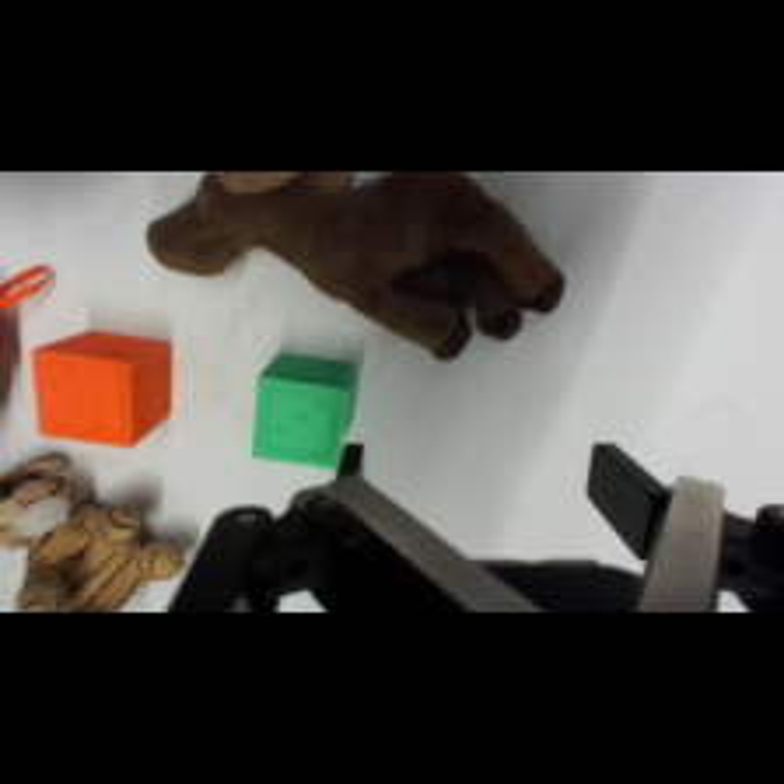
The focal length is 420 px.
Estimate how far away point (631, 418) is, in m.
0.32
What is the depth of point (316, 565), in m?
0.10
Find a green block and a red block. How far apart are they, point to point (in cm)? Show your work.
Green block: pixel (306, 407), depth ≈ 25.7 cm
Red block: pixel (96, 386), depth ≈ 24.7 cm
Gap in the image plane ≈ 12.1 cm
Depth gap = 25.7 - 24.7 = 1.0 cm
Straight-line distance = sqrt(gap in the image plane^2 + depth gap^2) = sqrt(12.1^2 + 1.0^2) = 12.1 cm
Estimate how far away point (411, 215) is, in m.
0.22
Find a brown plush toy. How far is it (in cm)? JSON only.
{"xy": [411, 250], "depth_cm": 22.7}
